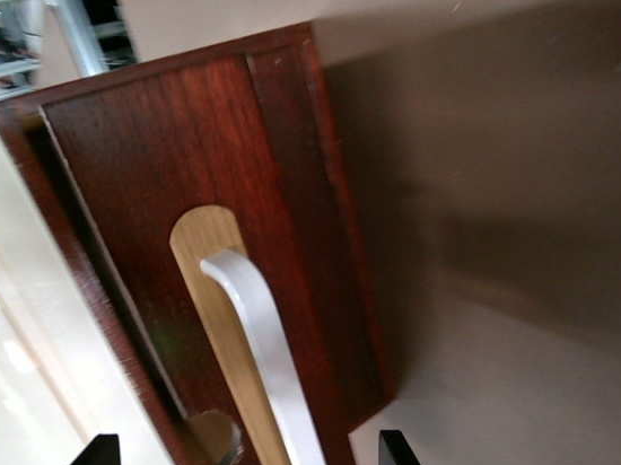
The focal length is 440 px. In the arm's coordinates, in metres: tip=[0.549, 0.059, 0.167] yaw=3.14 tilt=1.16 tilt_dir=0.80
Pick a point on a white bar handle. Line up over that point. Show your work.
White bar handle: pixel (270, 389)
Where the gripper would land: (542, 233)
Error right in the picture ≈ -0.009 m
Error up in the picture ≈ -0.012 m
Picture right, in the arm's axes = (cos(yaw), sin(yaw)) = (cos(3.14), sin(3.14)) = (-1.000, 0.002)
Picture up, in the arm's axes = (-sin(yaw), cos(yaw)) = (-0.002, -1.000)
Move = error right * picture right + error up * picture up = -0.009 * (-1.000, 0.002) + (-0.012) * (-0.002, -1.000) = (0.009, 0.012) m
Target = tip + move = (0.549, 0.059) + (0.009, 0.012) = (0.558, 0.071) m
Length of the move = sqrt(0.009^2 + 0.012^2) = 0.015 m
Lined up before the move (within 0.02 m)? 0.015 < 0.02, so yes
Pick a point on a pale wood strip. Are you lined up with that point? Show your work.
Pale wood strip: pixel (210, 243)
Where the gripper would land: (542, 233)
Error right in the picture ≈ -0.067 m
Error up in the picture ≈ 0.022 m, after correcting for the viewing angle (in raw pixels, the point is below the landing spot)
Picture right, in the arm's axes = (cos(yaw), sin(yaw)) = (cos(3.14), sin(3.14)) = (-1.000, 0.002)
Picture up, in the arm's axes = (-sin(yaw), cos(yaw)) = (-0.002, -1.000)
Move = error right * picture right + error up * picture up = -0.067 * (-1.000, 0.002) + 0.022 * (-0.002, -1.000) = (0.067, -0.022) m
Target = tip + move = (0.549, 0.059) + (0.067, -0.022) = (0.616, 0.037) m
Length of the move = sqrt(0.067^2 + (-0.022)^2) = 0.071 m
Lined up (within 0.02 m)? 0.071 >= 0.02, so no
